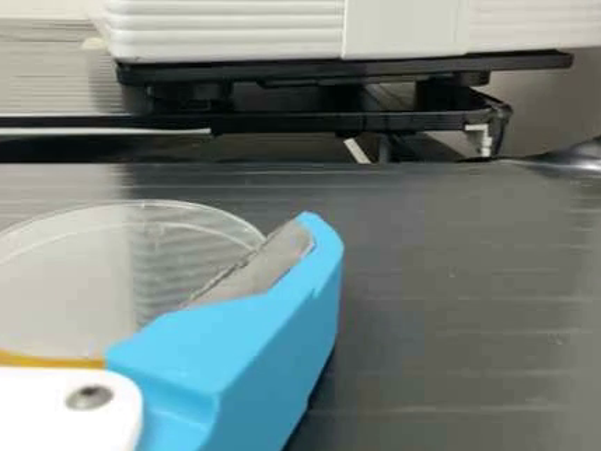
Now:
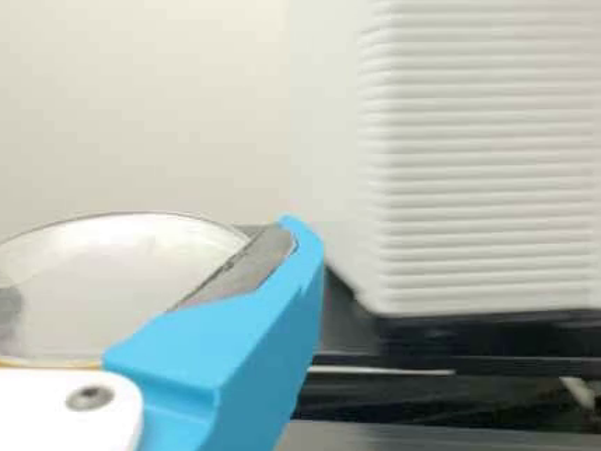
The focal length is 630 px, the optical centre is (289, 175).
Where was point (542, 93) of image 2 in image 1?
out of view
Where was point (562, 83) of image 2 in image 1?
out of view
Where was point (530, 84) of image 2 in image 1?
out of view
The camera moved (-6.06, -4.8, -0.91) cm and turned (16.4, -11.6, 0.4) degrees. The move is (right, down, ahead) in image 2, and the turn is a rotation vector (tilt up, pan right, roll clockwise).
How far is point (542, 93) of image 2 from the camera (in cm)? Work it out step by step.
Match in image 1: out of view, so can't triangulate
Estimated depth ≈ 33.6 cm
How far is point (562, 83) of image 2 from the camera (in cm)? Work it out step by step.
Match in image 1: out of view, so can't triangulate
Estimated depth ≈ 33.6 cm
